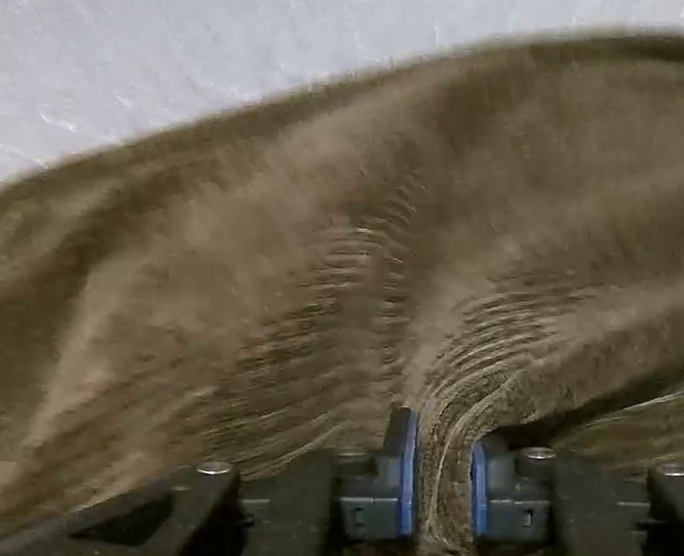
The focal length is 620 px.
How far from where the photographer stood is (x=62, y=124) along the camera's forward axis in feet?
1.16

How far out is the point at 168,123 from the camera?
343 mm

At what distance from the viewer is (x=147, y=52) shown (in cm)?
39.9

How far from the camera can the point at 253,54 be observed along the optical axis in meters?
0.39

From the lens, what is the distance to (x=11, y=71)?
1.323 feet

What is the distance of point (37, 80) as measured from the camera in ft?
1.28

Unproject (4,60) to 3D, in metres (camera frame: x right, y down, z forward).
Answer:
(-0.269, -0.165, 0.416)

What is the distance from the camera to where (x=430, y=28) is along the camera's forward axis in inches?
15.79

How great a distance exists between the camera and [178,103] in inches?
14.03

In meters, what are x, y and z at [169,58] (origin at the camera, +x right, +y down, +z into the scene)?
(-0.119, -0.145, 0.392)

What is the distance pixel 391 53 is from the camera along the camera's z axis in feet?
1.25
